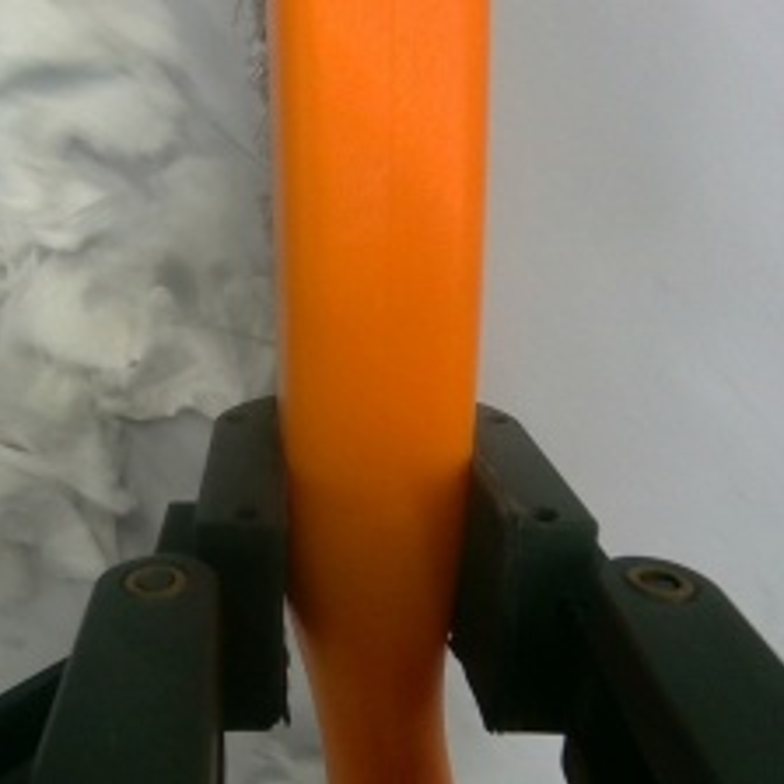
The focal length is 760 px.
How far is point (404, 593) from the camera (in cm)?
9.0
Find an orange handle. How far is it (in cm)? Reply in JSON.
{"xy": [376, 351], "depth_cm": 8.3}
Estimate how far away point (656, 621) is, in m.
0.065
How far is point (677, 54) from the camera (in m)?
0.166
